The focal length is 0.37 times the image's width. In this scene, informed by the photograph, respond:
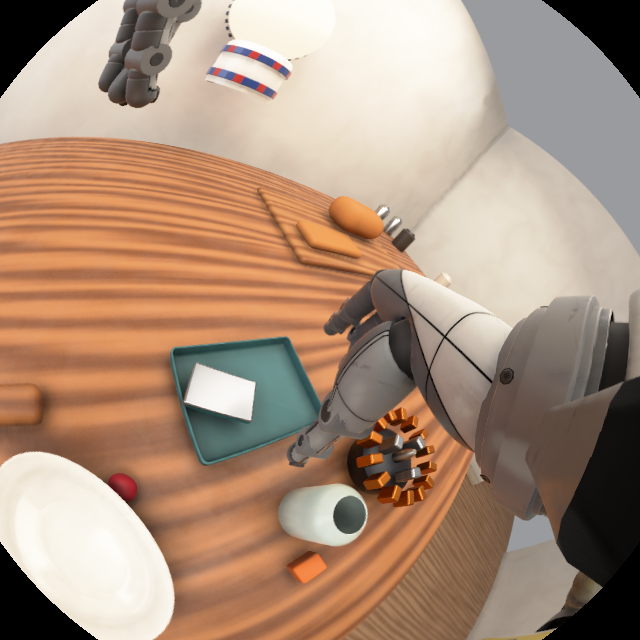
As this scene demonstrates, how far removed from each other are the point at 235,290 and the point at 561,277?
2.333m

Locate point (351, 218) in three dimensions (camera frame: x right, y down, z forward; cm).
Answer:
(11.2, -36.2, 78.0)

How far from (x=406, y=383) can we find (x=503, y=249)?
2.278m

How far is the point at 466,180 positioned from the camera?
1.712 m

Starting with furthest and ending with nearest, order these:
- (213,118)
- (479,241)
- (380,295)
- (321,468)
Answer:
(479,241), (213,118), (321,468), (380,295)

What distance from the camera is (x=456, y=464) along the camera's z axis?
0.424 metres

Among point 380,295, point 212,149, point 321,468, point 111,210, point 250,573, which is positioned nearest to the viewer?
point 380,295

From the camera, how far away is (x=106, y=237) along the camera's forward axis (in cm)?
26.9

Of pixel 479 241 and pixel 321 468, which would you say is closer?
pixel 321 468

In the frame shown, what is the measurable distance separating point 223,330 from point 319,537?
0.288m

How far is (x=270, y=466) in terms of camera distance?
238mm

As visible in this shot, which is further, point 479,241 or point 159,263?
point 479,241

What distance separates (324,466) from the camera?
275 millimetres

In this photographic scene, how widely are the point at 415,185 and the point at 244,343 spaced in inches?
79.54

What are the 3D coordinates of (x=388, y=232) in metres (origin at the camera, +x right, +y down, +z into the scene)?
(0.455, -0.582, 1.442)

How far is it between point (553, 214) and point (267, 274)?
2387 mm

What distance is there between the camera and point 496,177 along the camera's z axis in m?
1.484

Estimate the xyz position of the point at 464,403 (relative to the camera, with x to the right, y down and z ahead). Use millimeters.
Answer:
(38, 22, 51)

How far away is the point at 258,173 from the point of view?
0.861 m

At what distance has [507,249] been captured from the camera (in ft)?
5.065

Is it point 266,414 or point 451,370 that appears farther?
point 266,414

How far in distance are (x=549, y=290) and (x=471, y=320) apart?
7.428ft

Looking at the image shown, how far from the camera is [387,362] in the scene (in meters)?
0.082
